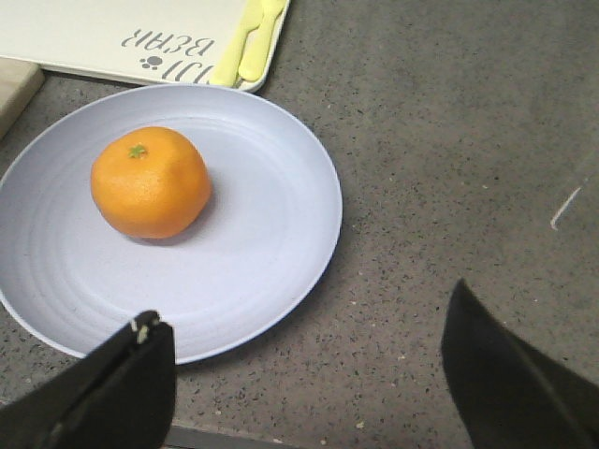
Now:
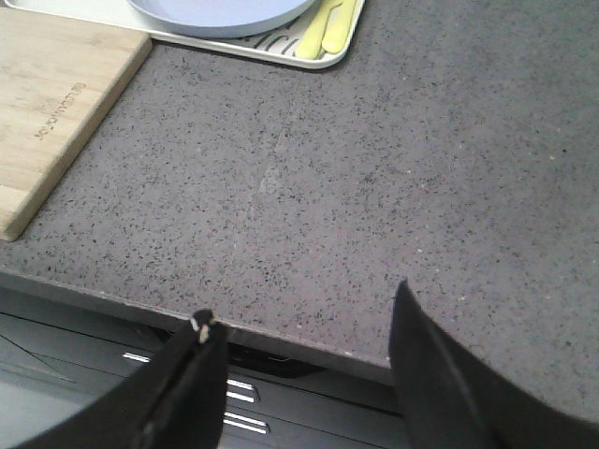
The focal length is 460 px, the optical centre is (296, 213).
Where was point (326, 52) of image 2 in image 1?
[243, 80]
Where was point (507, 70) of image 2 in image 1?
[434, 94]
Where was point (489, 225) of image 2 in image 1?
[426, 268]
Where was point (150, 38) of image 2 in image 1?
[40, 69]
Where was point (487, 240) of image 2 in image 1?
[424, 285]
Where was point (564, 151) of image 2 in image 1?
[497, 178]
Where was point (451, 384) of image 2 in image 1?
on the gripper
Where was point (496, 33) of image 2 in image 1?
[420, 54]
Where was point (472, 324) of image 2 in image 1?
[414, 386]
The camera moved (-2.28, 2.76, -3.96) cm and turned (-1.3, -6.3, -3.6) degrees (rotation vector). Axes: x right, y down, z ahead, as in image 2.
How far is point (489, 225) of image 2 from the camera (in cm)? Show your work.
Same point in image 1: (426, 268)
Lens distortion: small
Corrected for the turn = (426, 268) rotated by (1.3, 6.3, 3.6) degrees = (479, 269)
Disparity in y = 269 - 225 = 44 px
Pixels from centre = 269 - 213 = 56 px
Depth = (focal length * move down - pixels from centre * move ahead) / disparity = (460 * 2.76 - 56 * (-3.96)) / 44 = (1269.6 - (-221.76)) / 44 = 1491.36 / 44 = 33.9 cm
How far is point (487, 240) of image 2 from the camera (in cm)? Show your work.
Same point in image 1: (424, 285)
Lens distortion: small
Corrected for the turn = (424, 285) rotated by (1.3, 6.3, 3.6) degrees = (475, 287)
Disparity in y = 287 - 240 = 47 px
Pixels from centre = 287 - 213 = 74 px
Depth = (focal length * move down - pixels from centre * move ahead) / disparity = (460 * 2.76 - 74 * (-3.96)) / 47 = (1269.6 - (-293.04)) / 47 = 1562.64 / 47 = 33.2 cm
